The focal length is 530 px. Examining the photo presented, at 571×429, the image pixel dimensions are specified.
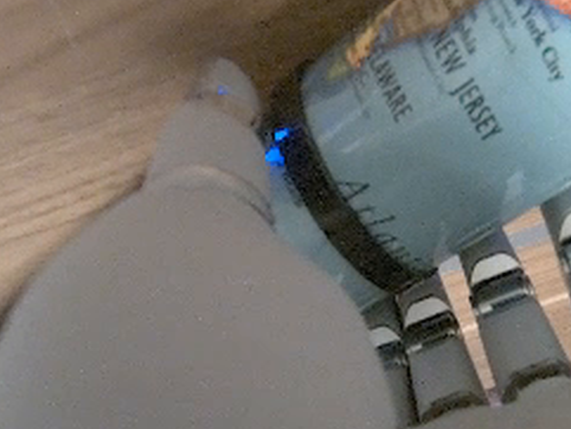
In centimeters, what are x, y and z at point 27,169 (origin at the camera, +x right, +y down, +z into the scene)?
(-7.1, -1.1, 16.6)

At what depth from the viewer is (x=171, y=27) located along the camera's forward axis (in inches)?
5.46

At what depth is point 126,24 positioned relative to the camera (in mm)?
137

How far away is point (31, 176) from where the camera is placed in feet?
0.554

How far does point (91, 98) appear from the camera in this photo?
0.495 ft

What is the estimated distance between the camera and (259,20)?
0.140 metres

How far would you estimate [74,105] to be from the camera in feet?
0.499

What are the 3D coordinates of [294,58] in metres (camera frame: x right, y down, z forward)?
(0.004, -0.038, 0.149)

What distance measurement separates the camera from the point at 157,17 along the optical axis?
136 millimetres

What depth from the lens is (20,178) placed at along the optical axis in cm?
16.9

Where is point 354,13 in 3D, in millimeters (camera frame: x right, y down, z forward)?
(19, -48, 141)

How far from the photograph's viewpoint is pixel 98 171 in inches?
6.74
